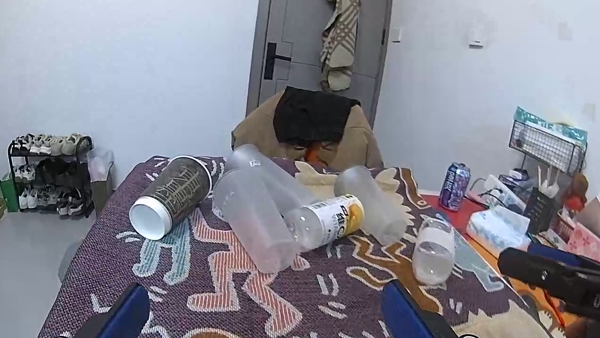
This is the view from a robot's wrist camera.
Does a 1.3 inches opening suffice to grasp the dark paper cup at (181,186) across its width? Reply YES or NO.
NO
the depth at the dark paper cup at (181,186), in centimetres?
Approx. 41.3 centimetres
